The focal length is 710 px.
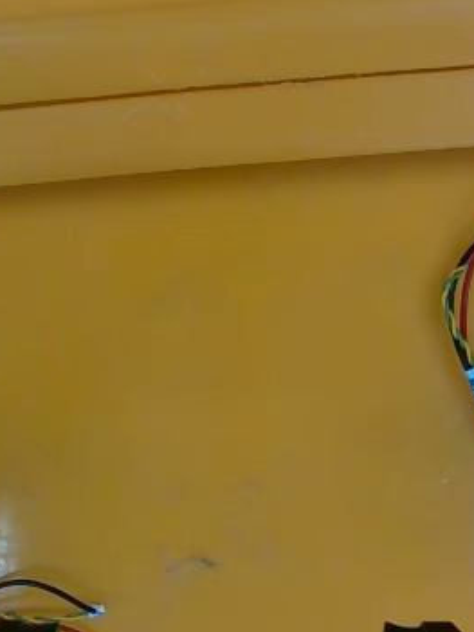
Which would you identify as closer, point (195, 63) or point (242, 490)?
point (195, 63)

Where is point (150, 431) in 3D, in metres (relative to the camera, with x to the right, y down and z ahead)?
(-0.028, 0.038, 0.233)

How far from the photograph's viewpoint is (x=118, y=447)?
0.769 feet

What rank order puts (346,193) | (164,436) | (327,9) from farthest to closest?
(164,436) > (346,193) > (327,9)

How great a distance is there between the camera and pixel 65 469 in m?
0.237

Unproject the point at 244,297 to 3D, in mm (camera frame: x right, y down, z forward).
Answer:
(2, -6, 218)

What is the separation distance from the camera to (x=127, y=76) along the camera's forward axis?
0.445 ft

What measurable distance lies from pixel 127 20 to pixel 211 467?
0.491ft

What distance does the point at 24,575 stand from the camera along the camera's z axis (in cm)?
25.1

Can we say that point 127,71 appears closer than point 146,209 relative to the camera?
Yes

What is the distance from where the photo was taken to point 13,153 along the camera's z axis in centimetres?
14.0

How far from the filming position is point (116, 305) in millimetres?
218

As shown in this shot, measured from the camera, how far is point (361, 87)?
0.137m

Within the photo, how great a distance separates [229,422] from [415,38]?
0.446ft

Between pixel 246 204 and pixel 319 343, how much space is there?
0.163 feet

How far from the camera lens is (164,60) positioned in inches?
5.30

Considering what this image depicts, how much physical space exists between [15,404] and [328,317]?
4.08 inches

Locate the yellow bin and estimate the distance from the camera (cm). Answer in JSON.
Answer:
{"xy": [240, 407], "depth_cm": 23.1}
